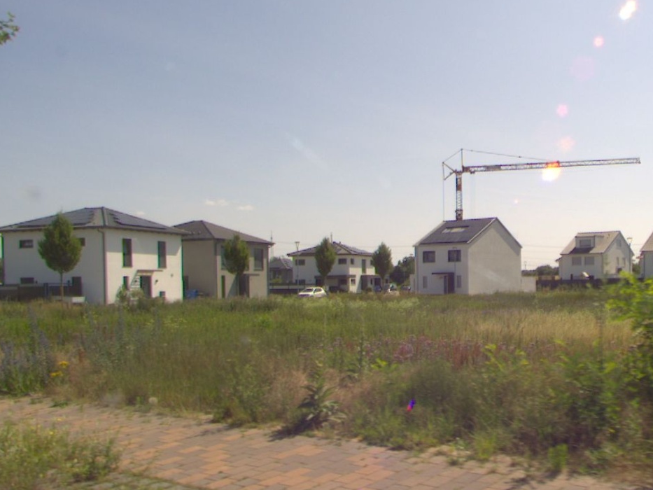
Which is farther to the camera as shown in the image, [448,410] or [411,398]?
[411,398]

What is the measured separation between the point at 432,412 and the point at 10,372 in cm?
712

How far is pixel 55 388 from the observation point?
10055 mm

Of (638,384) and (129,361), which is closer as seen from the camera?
(638,384)

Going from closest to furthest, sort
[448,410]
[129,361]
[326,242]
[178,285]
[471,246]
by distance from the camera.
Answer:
[448,410] → [129,361] → [178,285] → [326,242] → [471,246]

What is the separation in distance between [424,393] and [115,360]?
510 centimetres

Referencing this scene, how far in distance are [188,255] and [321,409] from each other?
67.6 meters

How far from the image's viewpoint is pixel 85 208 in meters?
65.3

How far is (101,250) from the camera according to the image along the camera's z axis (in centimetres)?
5900

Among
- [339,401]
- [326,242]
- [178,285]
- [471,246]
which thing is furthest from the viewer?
[471,246]

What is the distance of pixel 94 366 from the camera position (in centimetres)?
1031

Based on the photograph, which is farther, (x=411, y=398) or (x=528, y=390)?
(x=411, y=398)

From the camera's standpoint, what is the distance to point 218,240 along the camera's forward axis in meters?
72.2

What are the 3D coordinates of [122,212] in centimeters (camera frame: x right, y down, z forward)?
(-1730, -258, 6504)

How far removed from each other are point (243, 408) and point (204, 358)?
5.38 feet

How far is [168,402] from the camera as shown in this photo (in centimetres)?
866

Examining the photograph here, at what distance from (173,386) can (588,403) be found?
17.3 ft

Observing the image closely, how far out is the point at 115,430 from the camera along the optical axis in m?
7.55

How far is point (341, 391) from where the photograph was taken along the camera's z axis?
7.68 m

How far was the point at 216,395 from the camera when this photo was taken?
835 centimetres

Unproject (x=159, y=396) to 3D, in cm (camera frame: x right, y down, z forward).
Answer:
(-200, 180, 884)

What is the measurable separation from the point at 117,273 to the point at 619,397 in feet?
188

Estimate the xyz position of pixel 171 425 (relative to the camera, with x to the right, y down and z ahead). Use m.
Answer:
(-1.59, 1.83, 7.54)
